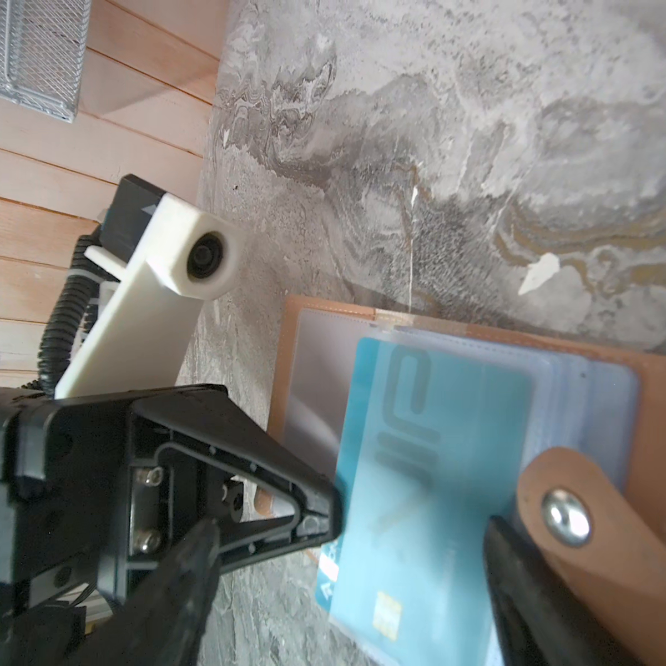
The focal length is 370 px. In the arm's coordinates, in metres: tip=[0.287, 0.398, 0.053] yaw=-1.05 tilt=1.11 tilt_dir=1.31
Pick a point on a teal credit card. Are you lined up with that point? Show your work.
Teal credit card: at (439, 410)
Going straight down, the gripper lands at: (413, 528)
Error right in the image ≈ 0.011 m
Error up in the image ≈ 0.031 m
Image right, in the arm's axes = (cos(yaw), sin(yaw)) = (cos(-1.05), sin(-1.05)) = (0.498, -0.867)
Image up, in the arm's axes = (-sin(yaw), cos(yaw)) = (0.867, 0.498)
Move = error right × image right + error up × image up = 0.011 × (0.498, -0.867) + 0.031 × (0.867, 0.498) = (0.032, 0.006) m
Target = tip + move = (0.287, 0.398) + (0.032, 0.006) = (0.319, 0.404) m
Distance to move = √(0.032² + 0.006²) = 0.033 m
Lined up (within 0.02 m)? 0.033 ≥ 0.02, so no
